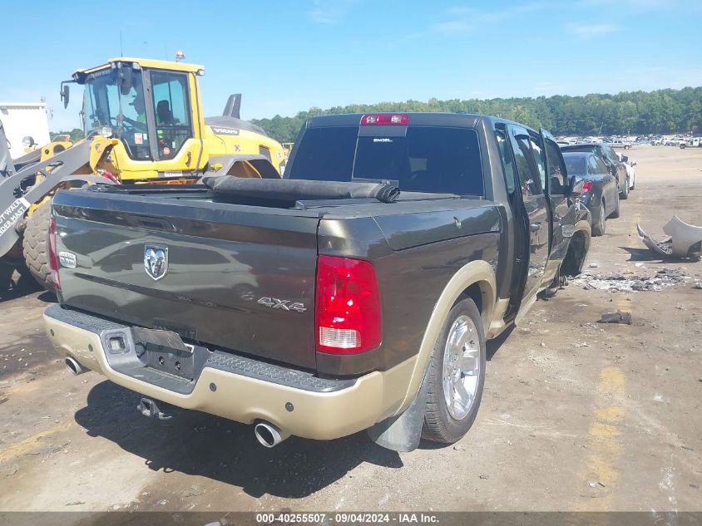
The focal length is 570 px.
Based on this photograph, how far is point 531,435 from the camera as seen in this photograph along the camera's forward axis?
3.78m

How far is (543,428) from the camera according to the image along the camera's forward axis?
3878mm

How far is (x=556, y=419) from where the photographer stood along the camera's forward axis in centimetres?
401

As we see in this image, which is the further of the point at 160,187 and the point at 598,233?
the point at 598,233

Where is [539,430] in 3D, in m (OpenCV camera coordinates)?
(1.28, 1.14, 3.84)

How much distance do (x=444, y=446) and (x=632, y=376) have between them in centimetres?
209

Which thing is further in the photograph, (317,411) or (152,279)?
(152,279)

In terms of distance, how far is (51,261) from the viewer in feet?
12.3

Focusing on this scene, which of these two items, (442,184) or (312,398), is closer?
(312,398)

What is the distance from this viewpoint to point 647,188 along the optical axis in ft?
73.3

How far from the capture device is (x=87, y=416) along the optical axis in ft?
13.6

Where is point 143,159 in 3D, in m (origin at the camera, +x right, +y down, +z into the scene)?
(-3.50, -1.75, 9.54)

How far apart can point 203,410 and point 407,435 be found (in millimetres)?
1091

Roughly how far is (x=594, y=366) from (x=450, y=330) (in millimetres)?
2254

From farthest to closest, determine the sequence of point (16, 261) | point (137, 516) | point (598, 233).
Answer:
point (598, 233) > point (16, 261) > point (137, 516)

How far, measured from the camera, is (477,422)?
397cm

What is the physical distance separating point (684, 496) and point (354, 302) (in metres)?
2.21

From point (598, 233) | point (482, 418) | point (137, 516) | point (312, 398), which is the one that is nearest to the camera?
point (312, 398)

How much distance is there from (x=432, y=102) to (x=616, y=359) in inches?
2066

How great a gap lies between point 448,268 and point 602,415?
186cm

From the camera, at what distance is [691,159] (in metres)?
46.9

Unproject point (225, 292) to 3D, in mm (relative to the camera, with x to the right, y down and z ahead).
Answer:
(-606, 145, 2737)

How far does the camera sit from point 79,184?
7855mm
